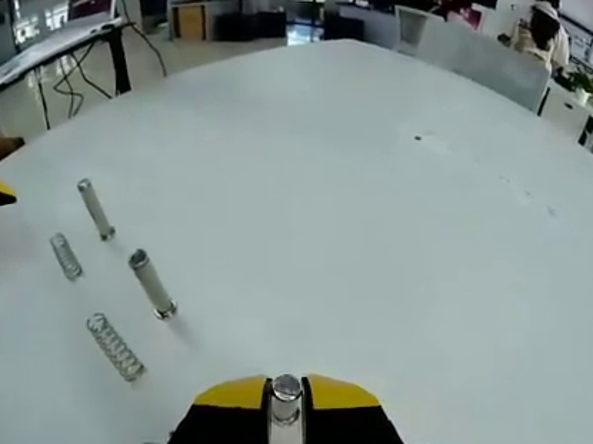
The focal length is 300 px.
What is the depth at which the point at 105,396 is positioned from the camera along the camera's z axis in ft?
0.441

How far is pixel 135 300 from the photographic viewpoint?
187mm

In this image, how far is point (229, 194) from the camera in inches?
10.79

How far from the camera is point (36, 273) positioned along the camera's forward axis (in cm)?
19.2

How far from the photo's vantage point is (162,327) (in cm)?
17.5

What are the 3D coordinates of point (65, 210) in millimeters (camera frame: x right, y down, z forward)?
(-242, -18, 251)

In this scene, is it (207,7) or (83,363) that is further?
(207,7)

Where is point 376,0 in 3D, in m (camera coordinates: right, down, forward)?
(1.157, -3.092, 3.276)

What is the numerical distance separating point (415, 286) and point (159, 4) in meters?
5.472

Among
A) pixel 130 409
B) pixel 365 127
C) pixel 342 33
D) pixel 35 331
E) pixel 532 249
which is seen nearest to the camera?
pixel 130 409

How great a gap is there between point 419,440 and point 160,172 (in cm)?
32.8

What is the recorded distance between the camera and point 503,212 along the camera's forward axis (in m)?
0.289

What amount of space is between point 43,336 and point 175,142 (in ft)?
0.877

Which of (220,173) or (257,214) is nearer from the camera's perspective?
(257,214)

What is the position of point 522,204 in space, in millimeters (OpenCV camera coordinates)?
(285, -28, 304)

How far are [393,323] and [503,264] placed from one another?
0.138 m

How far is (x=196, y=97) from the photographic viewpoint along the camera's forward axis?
1.481ft

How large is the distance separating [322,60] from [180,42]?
4.253 meters

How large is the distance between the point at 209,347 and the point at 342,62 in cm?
69.3

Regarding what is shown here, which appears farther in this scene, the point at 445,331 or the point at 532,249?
the point at 532,249

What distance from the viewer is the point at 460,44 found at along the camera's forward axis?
0.799 metres

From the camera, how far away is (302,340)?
0.579 ft

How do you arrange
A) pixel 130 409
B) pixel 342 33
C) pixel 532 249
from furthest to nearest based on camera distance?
pixel 342 33
pixel 532 249
pixel 130 409
